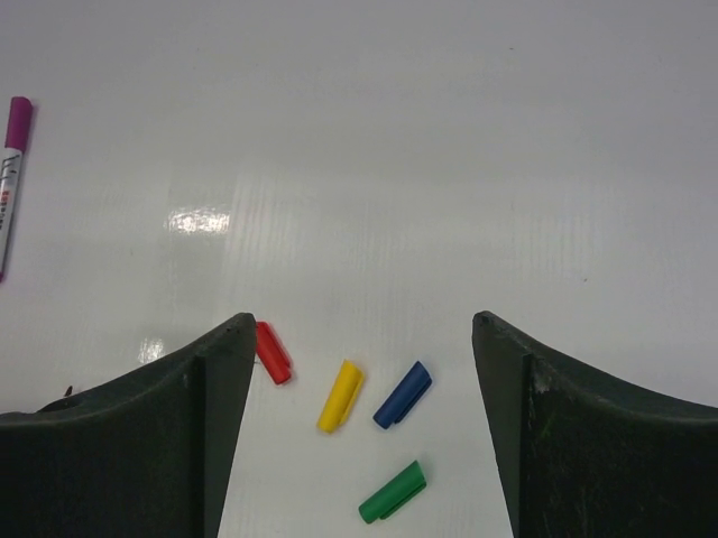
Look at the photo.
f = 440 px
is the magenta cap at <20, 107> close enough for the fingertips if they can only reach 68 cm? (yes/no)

yes

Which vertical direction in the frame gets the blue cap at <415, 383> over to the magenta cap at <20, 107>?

up

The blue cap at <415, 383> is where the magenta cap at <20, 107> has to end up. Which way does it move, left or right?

right

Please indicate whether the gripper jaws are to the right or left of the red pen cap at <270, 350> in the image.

right

